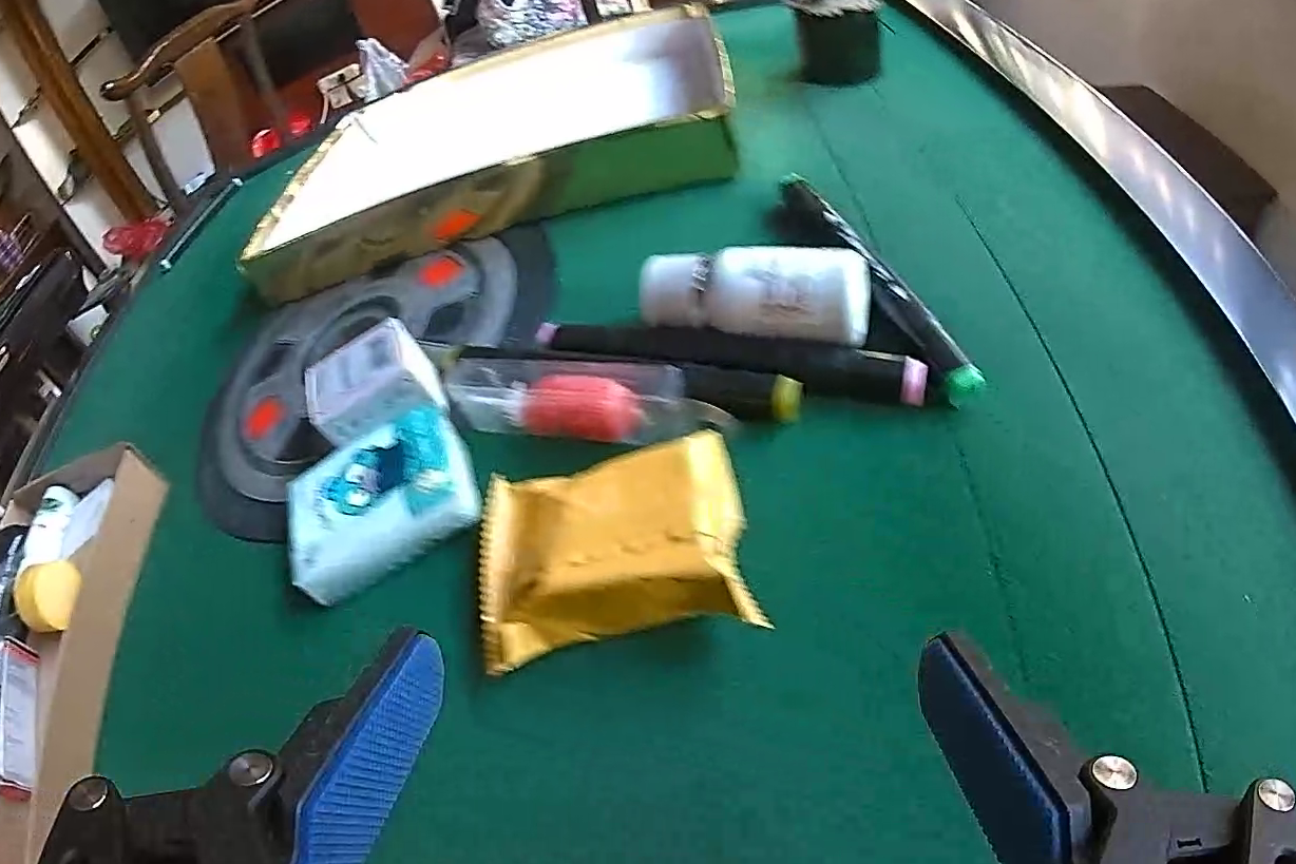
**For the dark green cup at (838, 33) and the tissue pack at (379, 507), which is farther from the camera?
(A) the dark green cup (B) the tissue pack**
A

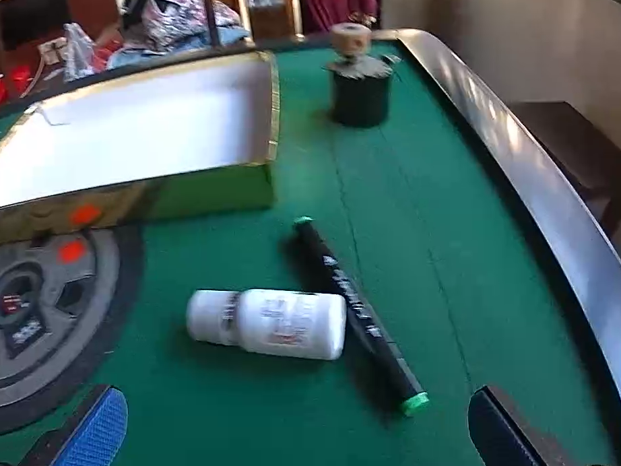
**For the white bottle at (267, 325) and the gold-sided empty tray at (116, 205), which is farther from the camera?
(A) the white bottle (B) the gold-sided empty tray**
B

